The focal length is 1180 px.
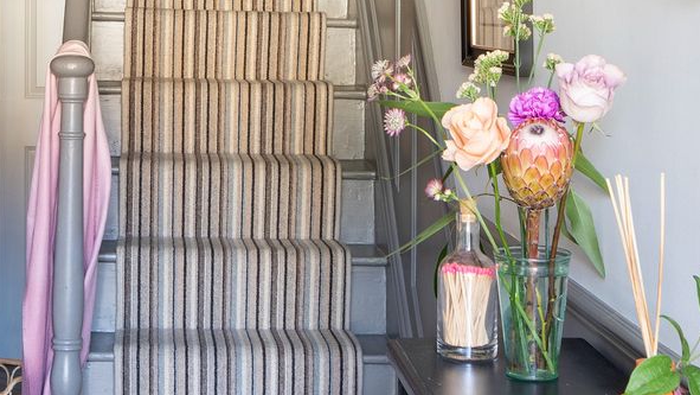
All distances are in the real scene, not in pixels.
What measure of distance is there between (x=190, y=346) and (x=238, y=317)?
0.95 feet

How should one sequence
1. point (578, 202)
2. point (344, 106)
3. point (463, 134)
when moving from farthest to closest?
point (344, 106)
point (578, 202)
point (463, 134)

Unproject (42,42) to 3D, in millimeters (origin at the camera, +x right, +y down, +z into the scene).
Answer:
(-1322, -667, 4933)

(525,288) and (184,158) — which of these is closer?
(525,288)

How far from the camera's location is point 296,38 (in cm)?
407

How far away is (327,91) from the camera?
391cm

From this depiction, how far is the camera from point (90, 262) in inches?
127

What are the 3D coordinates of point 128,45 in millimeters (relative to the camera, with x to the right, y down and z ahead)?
(-765, -524, 4000)

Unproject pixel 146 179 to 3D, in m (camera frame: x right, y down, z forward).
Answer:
(-0.63, -0.05, 3.59)

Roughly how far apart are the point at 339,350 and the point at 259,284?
0.35 meters

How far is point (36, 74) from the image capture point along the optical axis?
4.93 meters

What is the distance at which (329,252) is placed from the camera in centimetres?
348

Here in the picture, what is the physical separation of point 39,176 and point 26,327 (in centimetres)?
42

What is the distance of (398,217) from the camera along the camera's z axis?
11.1ft

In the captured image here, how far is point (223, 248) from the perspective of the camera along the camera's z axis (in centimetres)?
346

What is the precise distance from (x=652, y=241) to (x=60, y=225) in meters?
1.67

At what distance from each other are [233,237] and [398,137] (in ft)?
2.23

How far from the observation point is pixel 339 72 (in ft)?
13.5

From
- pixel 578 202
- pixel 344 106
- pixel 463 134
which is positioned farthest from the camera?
pixel 344 106

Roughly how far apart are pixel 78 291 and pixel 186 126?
3.37ft

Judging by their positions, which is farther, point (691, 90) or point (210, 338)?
point (210, 338)

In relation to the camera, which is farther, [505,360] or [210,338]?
[210,338]

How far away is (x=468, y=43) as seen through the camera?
2.56 metres
